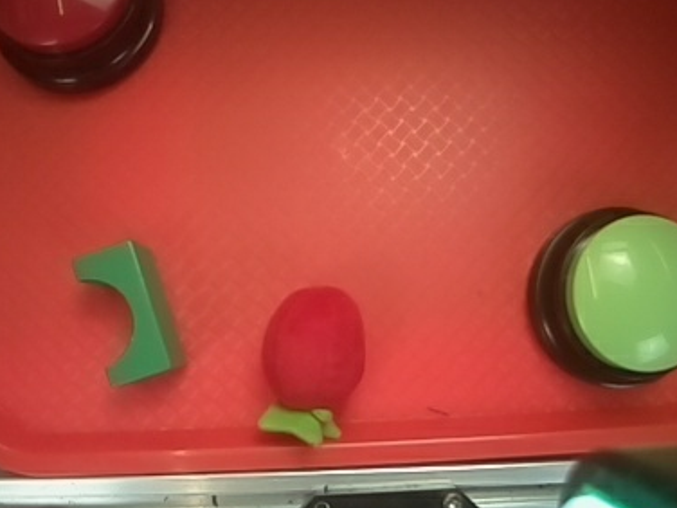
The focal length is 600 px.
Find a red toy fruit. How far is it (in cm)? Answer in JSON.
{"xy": [312, 344], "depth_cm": 24.7}
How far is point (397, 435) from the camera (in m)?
0.277
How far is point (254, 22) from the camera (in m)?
0.292
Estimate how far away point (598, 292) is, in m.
0.260
